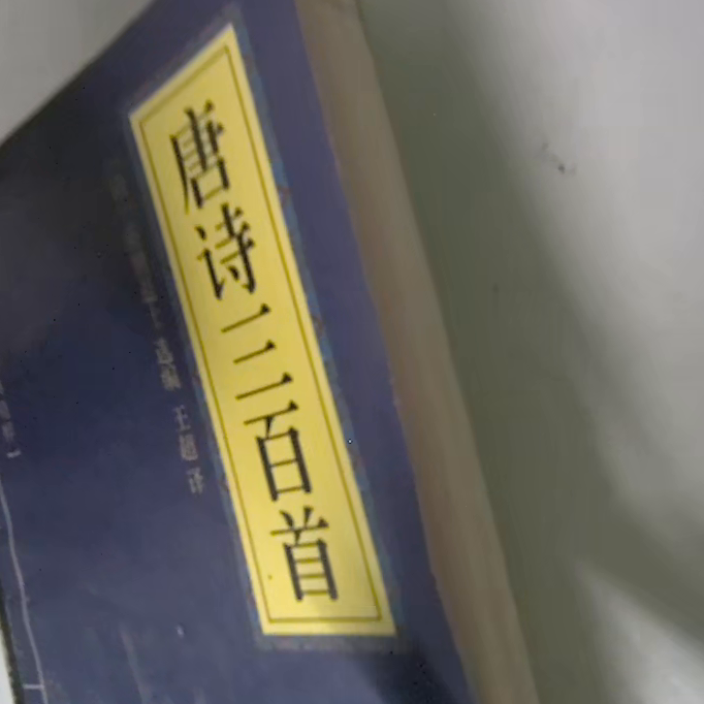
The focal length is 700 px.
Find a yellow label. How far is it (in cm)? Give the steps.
Location: (265, 340)
Edges: (181, 70), (330, 635)
Size in the image = sqrt((330 - 181)**2 + (635 - 70)**2) = 584 px
Actual size ~ 9.5 cm
Distance = focal length * actual size / size in the image = 700 * 9.5 / 584 = 11.4 cm
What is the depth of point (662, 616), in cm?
11.7
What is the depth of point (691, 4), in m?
0.10
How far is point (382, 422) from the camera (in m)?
0.11
